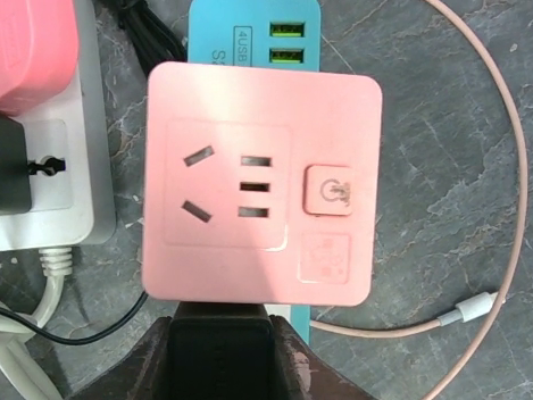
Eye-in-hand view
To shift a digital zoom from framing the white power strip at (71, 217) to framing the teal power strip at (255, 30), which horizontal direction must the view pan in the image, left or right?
right
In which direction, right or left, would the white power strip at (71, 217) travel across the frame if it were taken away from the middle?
left
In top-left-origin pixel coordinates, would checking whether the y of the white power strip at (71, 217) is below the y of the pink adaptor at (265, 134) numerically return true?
no
